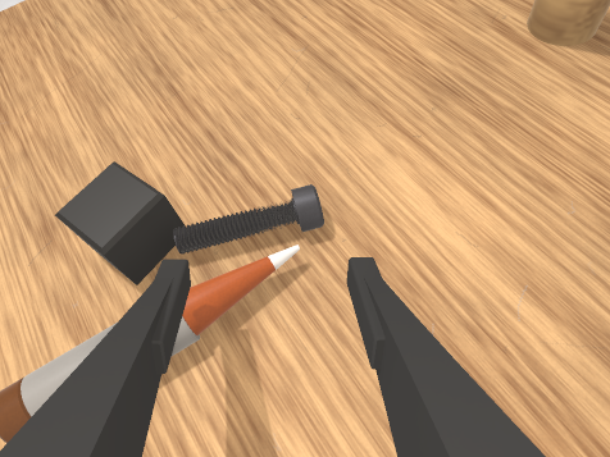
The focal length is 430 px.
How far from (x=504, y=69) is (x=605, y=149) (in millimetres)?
52

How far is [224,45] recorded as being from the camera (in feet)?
0.708

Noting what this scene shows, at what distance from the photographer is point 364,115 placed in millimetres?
182

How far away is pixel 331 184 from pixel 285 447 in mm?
91

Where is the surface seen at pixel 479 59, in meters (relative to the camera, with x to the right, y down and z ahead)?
(0.076, -0.074, 0.192)

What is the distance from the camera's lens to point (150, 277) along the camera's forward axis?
154 mm

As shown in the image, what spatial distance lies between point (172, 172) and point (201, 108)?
37 millimetres

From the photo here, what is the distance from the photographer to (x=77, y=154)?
0.189 metres

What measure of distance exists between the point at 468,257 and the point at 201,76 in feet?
0.477

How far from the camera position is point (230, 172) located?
17.5 centimetres

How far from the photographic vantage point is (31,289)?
156 mm

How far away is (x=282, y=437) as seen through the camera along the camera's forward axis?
0.124 metres

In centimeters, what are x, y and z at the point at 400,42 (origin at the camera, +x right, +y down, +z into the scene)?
(4.4, -8.6, 20.3)

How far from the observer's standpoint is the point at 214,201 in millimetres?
168

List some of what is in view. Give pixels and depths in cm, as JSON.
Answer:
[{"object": "bolt", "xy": [253, 222], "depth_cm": 14.8}, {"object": "marker", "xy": [194, 321], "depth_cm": 13.0}, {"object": "block", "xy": [123, 222], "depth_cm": 13.5}]
